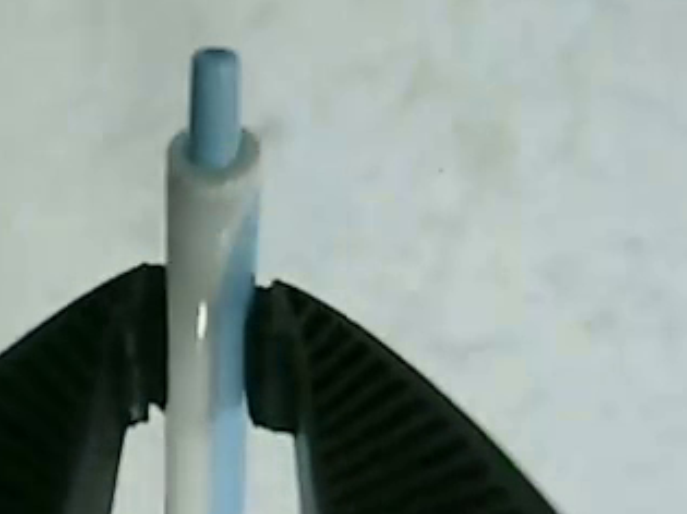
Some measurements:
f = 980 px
Question: Relative to the spot at column 219, row 369, how far back does the spot at column 435, row 31 sit?
Answer: ~10.4 cm

Question: Looking from the camera, how much further away is the spot at column 125, row 223 than the spot at column 469, row 458?
Answer: ~14.3 cm

Question: What depth would a depth sensor at the camera report for the spot at column 443, row 214?
Answer: ~25.6 cm

Question: Taking 10 cm as the threshold, is the spot at column 356, row 216 beyond it from the camera? Write 1 for yes and 0 for no.
Answer: 1

Question: How far away does the spot at column 657, row 168 sit from the point where this was shot?
Answer: ~26.0 cm

